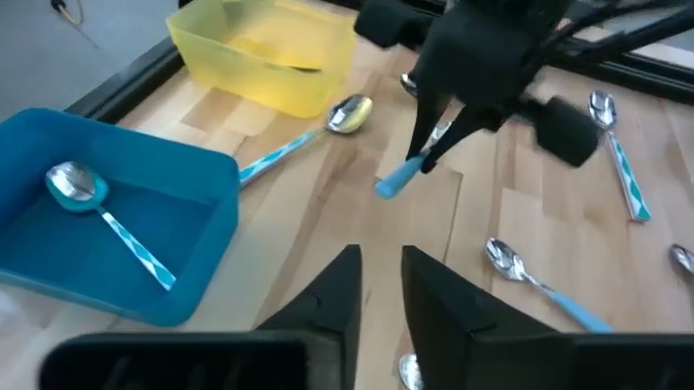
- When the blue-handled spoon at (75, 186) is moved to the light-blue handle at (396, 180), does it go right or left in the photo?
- Right
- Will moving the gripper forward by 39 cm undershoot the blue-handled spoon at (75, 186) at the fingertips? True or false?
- False
